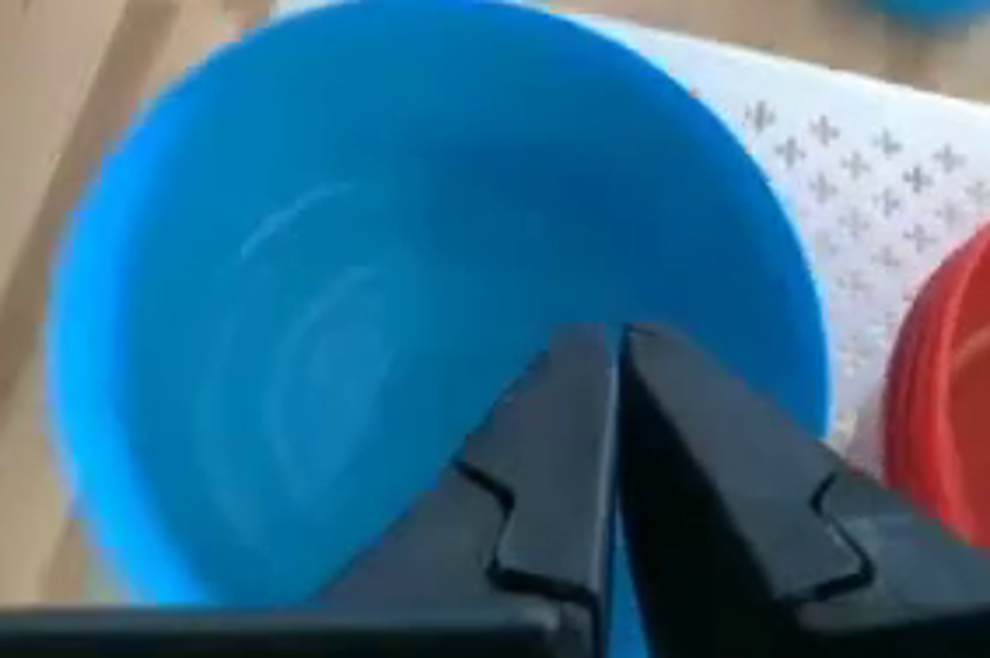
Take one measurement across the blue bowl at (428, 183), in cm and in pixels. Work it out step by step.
Actual span: about 11.3 cm
Edges: (55, 386), (751, 161)
Span in pixels = sqrt((751 - 55)^2 + (386 - 161)^2) = 731 px
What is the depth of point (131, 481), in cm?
16.4
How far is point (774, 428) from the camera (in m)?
0.080
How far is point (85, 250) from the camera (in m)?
0.166
